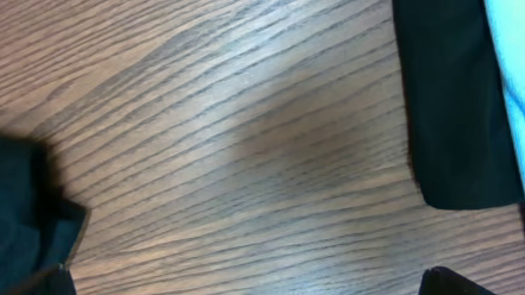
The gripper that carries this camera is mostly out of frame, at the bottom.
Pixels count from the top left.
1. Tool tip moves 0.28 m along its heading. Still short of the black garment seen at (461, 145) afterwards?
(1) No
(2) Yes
(1) No
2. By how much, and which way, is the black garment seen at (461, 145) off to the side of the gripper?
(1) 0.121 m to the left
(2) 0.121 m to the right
(2) 0.121 m to the right
